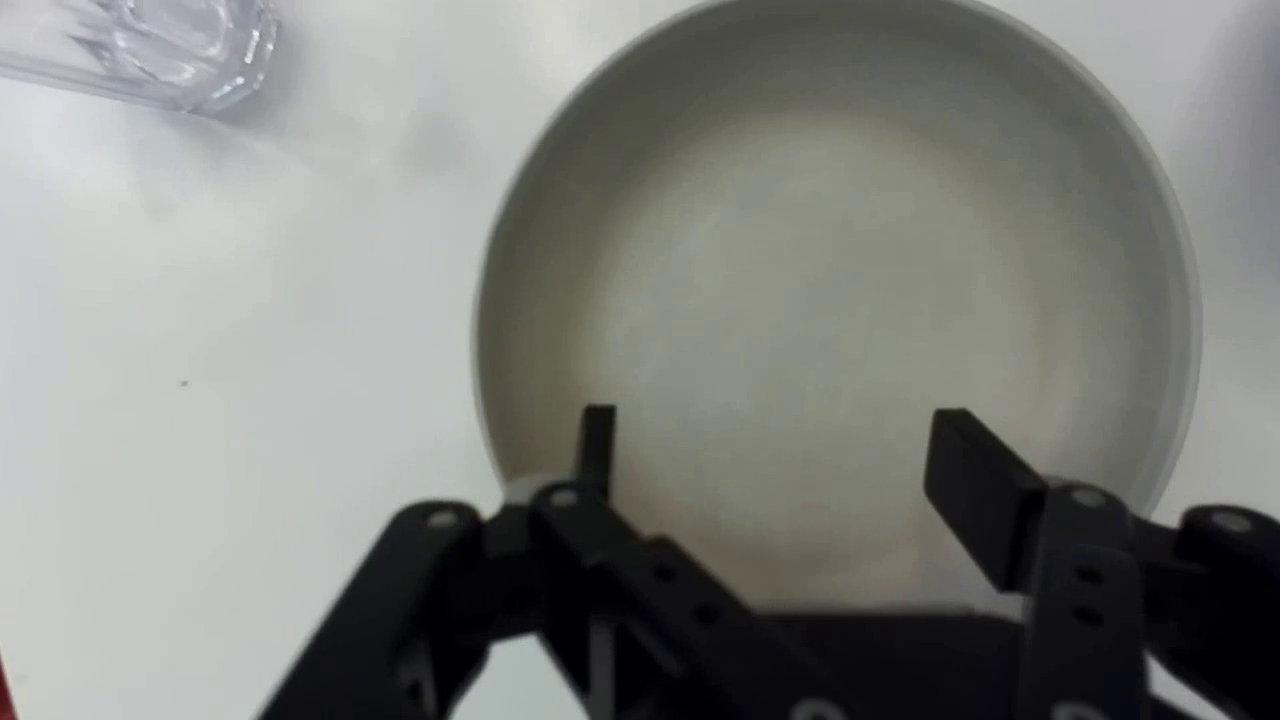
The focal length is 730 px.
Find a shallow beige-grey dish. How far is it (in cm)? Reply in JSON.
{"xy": [842, 236], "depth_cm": 26.2}
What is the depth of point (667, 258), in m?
0.26
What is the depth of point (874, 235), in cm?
26.1
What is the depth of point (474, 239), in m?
0.29
